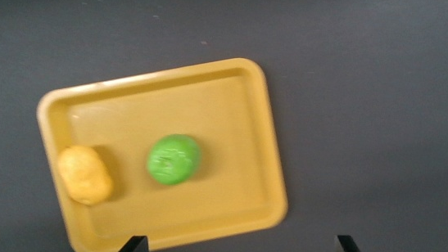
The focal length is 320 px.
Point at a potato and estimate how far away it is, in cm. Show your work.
Pixel: (83, 170)
Endpoints: (71, 147), (97, 202)
Apparent size = √((97 − 71)² + (202 − 147)²) = 61 px
Real size ≈ 8.8 cm
Depth = focal length × real size / apparent size = 320 × 8.8 / 61 = 46.2 cm
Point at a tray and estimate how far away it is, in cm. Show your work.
Pixel: (215, 101)
Endpoints: (53, 179), (275, 138)
Apparent size = √((275 − 53)² + (179 − 138)²) = 226 px
Real size ≈ 33.0 cm
Depth = focal length × real size / apparent size = 320 × 33.0 / 226 = 46.7 cm
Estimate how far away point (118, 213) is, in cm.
50.5
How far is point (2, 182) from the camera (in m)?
0.487
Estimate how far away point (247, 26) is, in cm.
48.6
